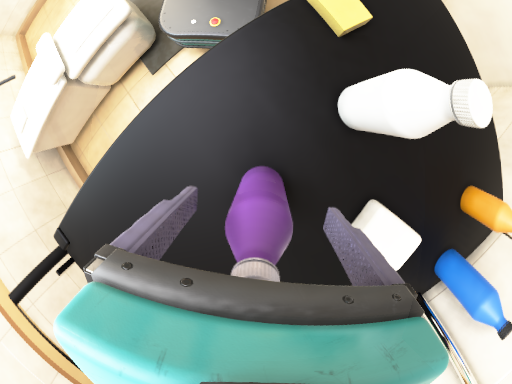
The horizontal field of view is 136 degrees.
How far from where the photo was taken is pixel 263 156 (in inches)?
12.31

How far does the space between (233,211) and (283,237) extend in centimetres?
4.9

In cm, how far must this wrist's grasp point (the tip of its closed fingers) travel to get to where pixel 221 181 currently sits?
13.8

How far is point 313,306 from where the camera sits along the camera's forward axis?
0.210ft

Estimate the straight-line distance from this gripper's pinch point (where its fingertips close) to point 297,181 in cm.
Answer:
13.2

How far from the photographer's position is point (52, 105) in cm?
68.6

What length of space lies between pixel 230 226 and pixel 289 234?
51mm

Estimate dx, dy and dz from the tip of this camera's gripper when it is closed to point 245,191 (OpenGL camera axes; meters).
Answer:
(-0.017, 0.017, -0.006)

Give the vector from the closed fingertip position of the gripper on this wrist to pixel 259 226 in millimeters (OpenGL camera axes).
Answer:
(-4, -10, 46)

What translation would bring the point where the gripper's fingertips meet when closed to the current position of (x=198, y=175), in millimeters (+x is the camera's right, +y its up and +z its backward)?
(-95, 42, -119)

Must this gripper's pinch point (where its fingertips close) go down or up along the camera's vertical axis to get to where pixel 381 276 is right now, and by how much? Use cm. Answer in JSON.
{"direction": "down", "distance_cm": 3.1}

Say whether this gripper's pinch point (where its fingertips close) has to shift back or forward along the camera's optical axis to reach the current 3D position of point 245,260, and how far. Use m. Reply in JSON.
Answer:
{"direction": "back", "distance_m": 0.078}

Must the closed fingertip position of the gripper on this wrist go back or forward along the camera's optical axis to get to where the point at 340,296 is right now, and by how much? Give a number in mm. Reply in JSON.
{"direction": "back", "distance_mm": 138}

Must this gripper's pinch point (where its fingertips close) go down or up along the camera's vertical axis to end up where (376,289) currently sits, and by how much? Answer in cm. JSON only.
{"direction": "down", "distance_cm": 2.4}

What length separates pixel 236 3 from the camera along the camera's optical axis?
0.686m

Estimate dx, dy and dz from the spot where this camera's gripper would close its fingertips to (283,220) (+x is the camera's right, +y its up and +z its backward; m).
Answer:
(0.017, -0.007, 0.029)

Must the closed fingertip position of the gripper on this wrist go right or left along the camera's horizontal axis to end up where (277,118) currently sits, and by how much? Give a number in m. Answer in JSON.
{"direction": "right", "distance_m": 0.024}

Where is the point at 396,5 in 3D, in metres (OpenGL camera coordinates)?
(0.239, 0.318, -0.211)

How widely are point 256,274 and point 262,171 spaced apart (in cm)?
18.1

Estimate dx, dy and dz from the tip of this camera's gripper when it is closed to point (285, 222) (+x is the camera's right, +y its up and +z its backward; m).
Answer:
(0.019, -0.009, 0.028)
